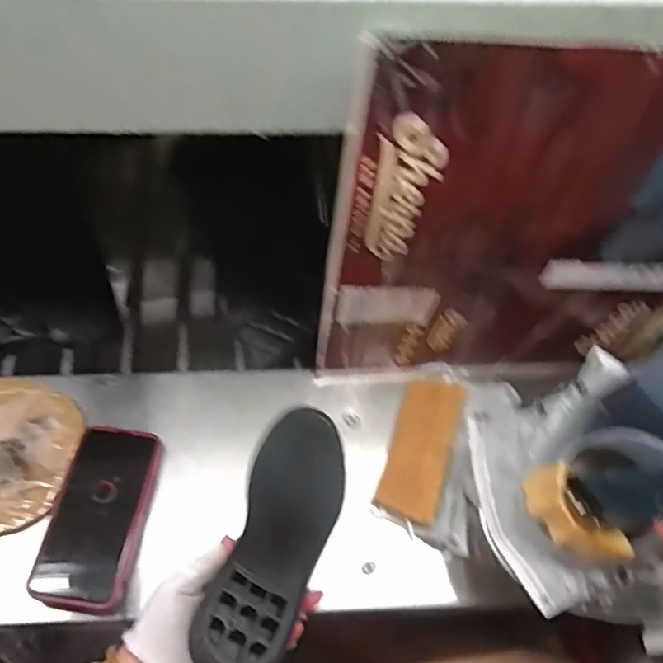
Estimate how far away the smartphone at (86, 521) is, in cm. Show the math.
Edge pixels: (126, 430), (70, 611)
Physical size across the view ≈ 16.9 cm
Apparent size = sqrt((126 - 70)^2 + (611 - 430)^2) = 189 px
Focal length ≈ 550 px
Depth = focal length * physical size / apparent size = 550 * 16.9 / 189 = 49.2 cm
